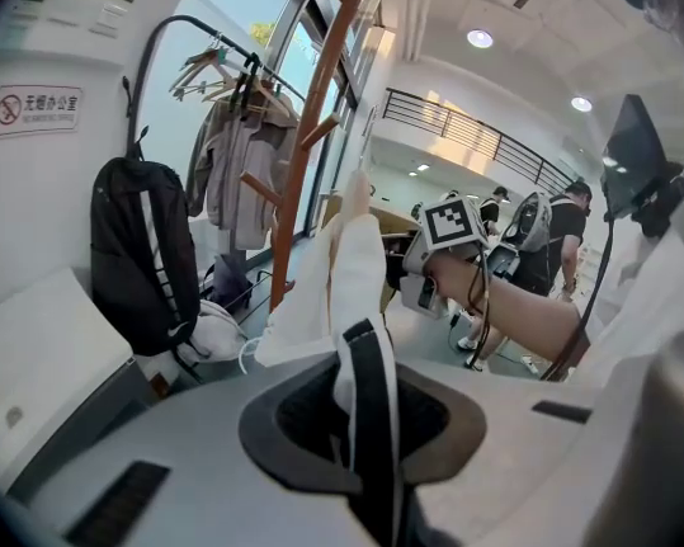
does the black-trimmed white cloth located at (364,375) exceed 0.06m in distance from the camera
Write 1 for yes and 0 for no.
1
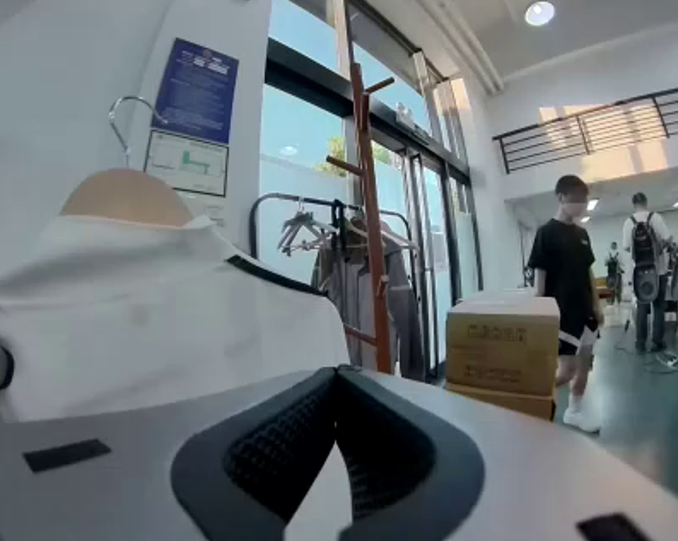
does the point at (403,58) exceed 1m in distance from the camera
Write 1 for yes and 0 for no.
1
